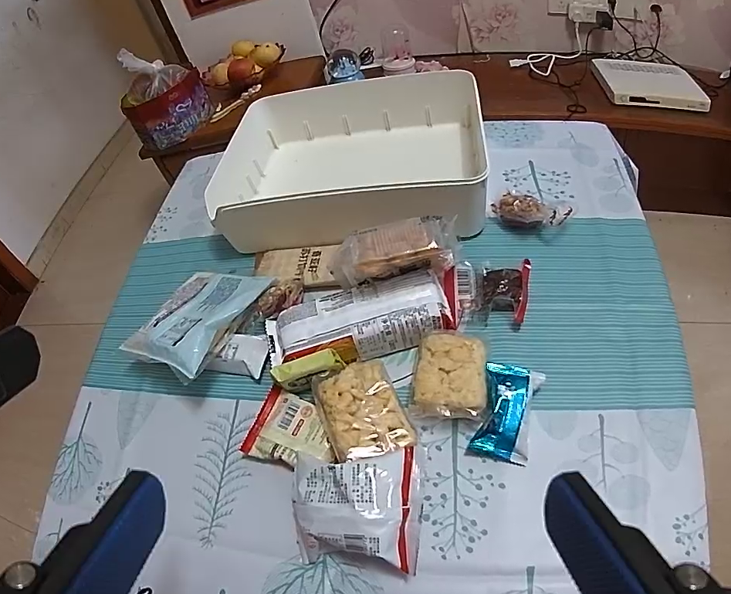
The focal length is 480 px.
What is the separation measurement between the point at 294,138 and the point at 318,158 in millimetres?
68

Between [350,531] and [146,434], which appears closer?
[350,531]

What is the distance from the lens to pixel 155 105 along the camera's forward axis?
1076mm

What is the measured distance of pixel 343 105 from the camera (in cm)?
63.2

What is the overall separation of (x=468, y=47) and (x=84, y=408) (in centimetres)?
147.4

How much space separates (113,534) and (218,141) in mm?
1252

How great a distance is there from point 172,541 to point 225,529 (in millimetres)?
57

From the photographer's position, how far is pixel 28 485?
117.3 centimetres

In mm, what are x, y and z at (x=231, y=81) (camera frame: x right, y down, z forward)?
(-372, -619, 1209)

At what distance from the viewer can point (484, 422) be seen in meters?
0.36

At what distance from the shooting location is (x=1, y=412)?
54.54 inches

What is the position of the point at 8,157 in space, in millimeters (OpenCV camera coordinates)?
(-1604, -676, 1627)

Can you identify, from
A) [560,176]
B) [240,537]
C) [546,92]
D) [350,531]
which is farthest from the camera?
[546,92]

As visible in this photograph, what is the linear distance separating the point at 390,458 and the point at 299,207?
27.3 cm

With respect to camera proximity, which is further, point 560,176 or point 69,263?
point 69,263

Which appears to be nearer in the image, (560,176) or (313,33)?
(560,176)

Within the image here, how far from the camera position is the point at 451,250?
1.352ft

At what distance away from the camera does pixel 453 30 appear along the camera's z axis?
52.79 inches

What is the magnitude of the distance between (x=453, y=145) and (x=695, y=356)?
927 mm

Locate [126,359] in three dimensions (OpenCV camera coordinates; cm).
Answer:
(-28.6, 7.1, 51.2)

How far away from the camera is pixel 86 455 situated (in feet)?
1.45

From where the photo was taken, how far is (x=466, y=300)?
1.493 ft

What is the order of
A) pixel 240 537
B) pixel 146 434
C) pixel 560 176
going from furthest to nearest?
pixel 560 176, pixel 146 434, pixel 240 537
